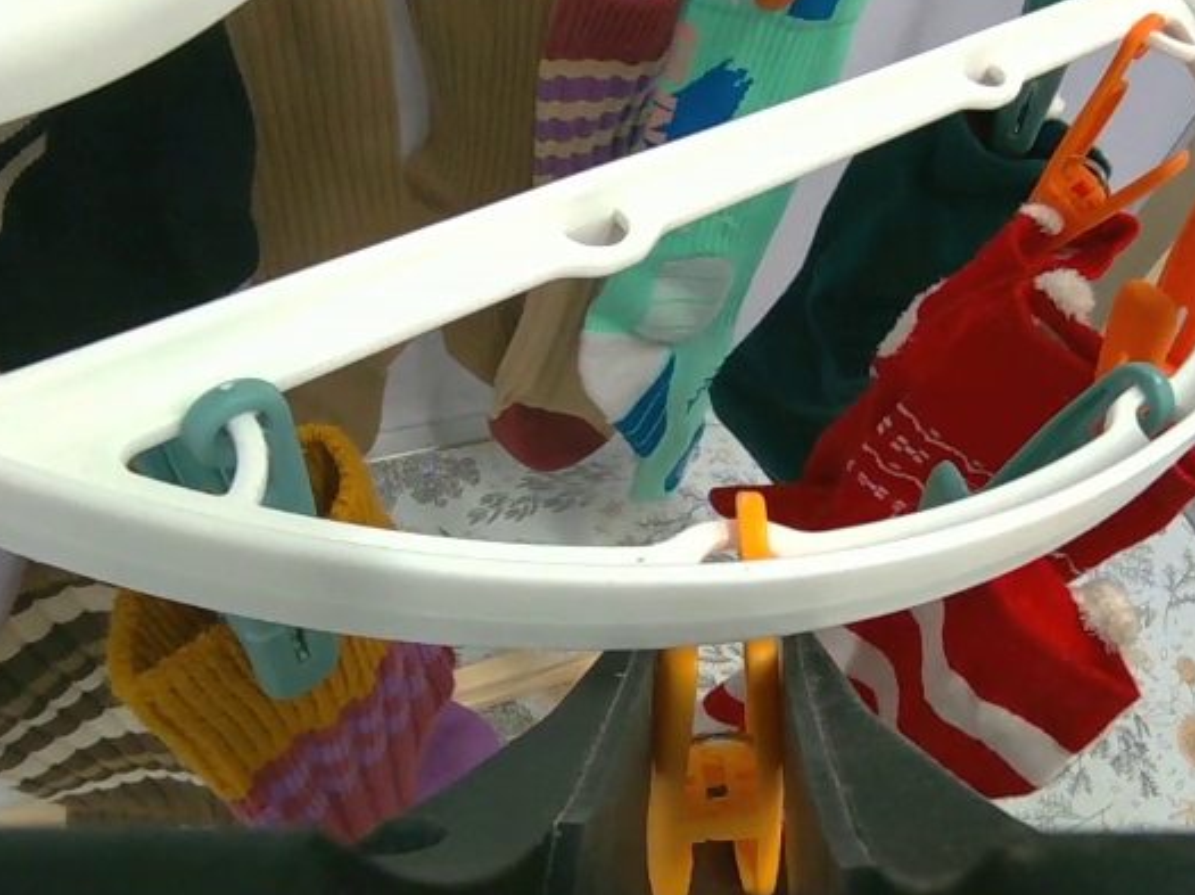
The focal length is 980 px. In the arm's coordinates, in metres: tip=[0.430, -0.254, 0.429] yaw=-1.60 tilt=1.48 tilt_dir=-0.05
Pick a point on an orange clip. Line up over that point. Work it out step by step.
Orange clip: pixel (718, 800)
Going straight down, the gripper lands at: (721, 648)
Error right in the image ≈ -0.001 m
Error up in the image ≈ -0.024 m
Image right, in the arm's axes = (cos(yaw), sin(yaw)) = (cos(-1.60), sin(-1.60)) = (-0.029, -1.000)
Image up, in the arm's axes = (-sin(yaw), cos(yaw)) = (1.000, -0.029)
Move = error right × image right + error up × image up = -0.001 × (-0.029, -1.000) + (-0.024) × (1.000, -0.029) = (-0.024, 0.002) m
Goal = tip + move = (0.430, -0.254) + (-0.024, 0.002) = (0.406, -0.252) m
Distance to move = √((-0.024)² + 0.002²) = 0.024 m
Lined up before the move (within 0.02 m)? 0.024 ≥ 0.02, so no
